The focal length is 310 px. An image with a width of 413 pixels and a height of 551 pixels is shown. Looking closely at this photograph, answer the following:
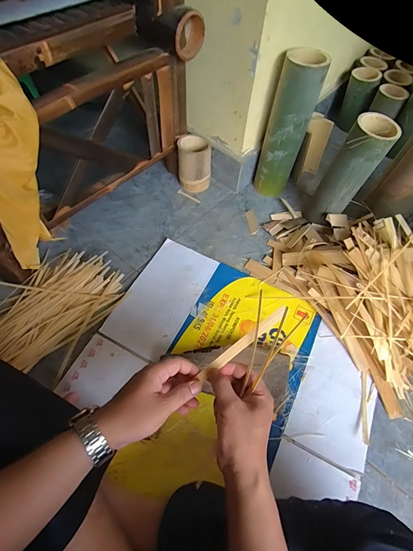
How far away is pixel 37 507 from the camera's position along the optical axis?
0.306 meters

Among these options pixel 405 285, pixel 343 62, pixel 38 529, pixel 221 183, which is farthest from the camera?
pixel 343 62

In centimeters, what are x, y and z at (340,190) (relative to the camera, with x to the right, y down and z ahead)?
(30.0, -19.1, 68.5)

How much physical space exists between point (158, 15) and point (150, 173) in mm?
373

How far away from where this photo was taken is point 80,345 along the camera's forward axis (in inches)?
23.57

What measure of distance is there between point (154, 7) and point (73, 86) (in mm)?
217

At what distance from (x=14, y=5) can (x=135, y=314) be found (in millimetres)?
578

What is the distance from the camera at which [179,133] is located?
2.571ft

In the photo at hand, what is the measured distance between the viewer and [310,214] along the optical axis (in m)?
0.784

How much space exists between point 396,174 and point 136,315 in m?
0.647

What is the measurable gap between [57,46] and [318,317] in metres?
0.716

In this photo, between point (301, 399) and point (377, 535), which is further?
point (301, 399)

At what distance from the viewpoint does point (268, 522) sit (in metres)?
0.312

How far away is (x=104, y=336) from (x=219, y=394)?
0.325m

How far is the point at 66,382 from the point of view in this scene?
564mm

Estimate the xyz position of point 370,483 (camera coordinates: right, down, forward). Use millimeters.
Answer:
(275, 348, 513)

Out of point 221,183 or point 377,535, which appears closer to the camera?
point 377,535

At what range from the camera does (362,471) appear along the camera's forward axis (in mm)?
512

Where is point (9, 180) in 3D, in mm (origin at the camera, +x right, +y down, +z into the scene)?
(-320, -155, 495)

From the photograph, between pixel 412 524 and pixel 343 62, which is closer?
pixel 412 524

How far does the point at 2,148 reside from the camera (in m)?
0.469

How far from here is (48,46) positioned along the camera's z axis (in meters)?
0.520

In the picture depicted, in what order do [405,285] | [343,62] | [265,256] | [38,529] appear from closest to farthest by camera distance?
[38,529], [405,285], [265,256], [343,62]
